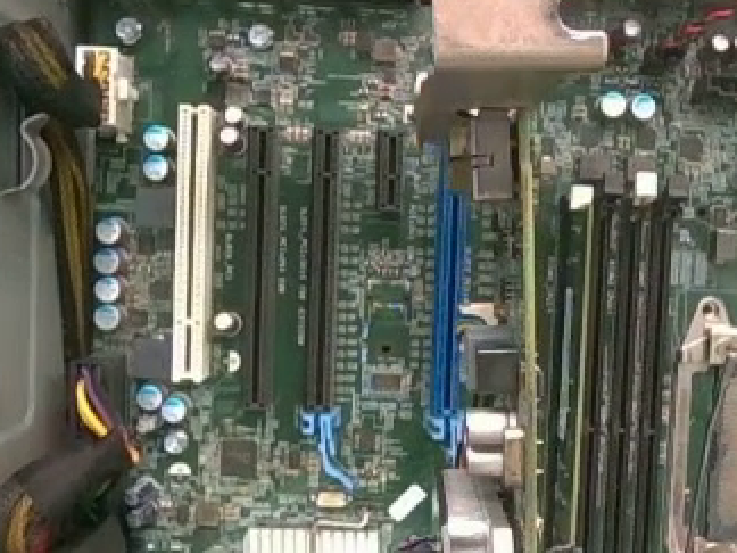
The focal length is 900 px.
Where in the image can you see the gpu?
[519,322]

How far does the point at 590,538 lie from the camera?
0.952 ft

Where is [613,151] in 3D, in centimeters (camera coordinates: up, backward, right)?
(4.1, -29.1, 8.1)

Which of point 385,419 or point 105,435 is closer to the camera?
point 105,435

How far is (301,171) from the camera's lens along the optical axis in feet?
0.96

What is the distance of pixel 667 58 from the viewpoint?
0.910ft

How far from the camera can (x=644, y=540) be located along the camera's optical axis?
29.1 cm

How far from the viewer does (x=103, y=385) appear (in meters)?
0.27

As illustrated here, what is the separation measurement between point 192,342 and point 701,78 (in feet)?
0.61

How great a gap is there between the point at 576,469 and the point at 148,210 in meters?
0.16

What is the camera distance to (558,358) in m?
0.29

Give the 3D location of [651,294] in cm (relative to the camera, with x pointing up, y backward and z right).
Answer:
(-0.6, -29.0, 9.4)

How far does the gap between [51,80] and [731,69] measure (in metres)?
0.21

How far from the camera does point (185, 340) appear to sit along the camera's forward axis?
11.11 inches

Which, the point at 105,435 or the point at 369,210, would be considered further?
the point at 369,210

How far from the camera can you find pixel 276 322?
0.965 feet

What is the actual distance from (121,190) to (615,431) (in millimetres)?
179

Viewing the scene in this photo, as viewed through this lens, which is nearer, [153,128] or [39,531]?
[39,531]
